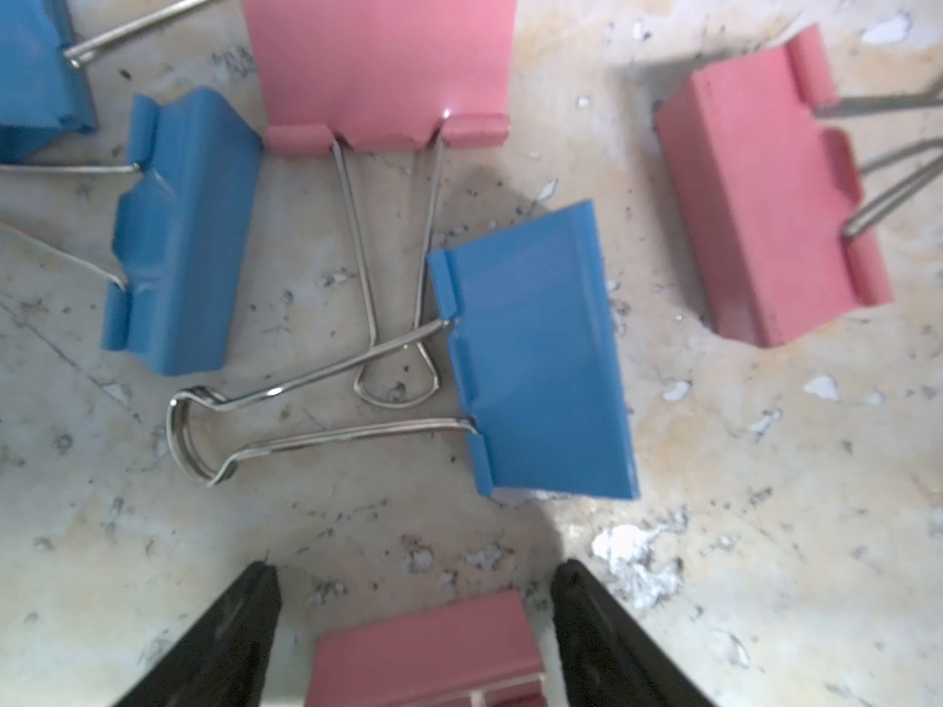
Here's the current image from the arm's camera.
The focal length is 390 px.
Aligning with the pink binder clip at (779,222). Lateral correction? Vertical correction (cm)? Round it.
Slide 7 centimetres right and 8 centimetres up.
